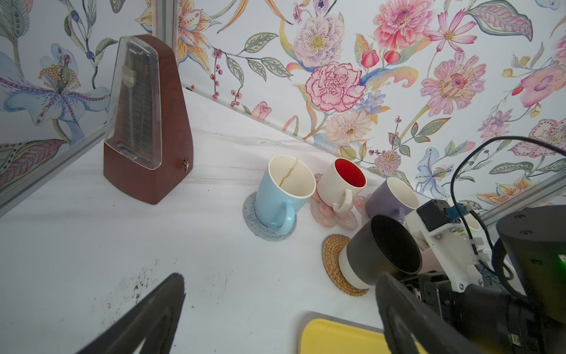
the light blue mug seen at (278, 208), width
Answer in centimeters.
7.2 centimeters
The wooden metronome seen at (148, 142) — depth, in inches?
The wooden metronome seen at (148, 142) sits about 10.1 inches away.
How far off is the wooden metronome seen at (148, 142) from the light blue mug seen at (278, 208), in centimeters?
19.5 centimeters or so.
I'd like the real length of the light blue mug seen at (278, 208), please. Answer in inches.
Around 4.8 inches long.
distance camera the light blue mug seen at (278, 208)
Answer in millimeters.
It's roughly 304 millimeters from the lens.
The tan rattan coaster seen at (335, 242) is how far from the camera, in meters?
0.396 meters from the camera.
